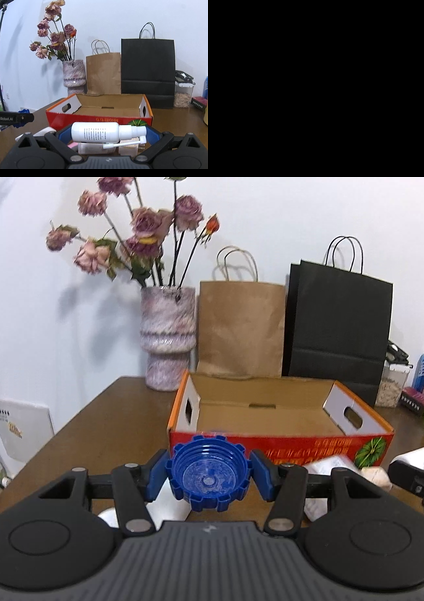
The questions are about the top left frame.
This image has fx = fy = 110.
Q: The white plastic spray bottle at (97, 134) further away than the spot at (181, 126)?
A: No.
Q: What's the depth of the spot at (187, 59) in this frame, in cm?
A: Around 49.2cm.
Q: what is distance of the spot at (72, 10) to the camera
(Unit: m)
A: Around 0.656m.
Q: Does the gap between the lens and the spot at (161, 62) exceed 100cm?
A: No.
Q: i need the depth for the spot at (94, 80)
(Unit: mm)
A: Around 624mm.
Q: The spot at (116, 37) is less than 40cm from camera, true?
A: No.
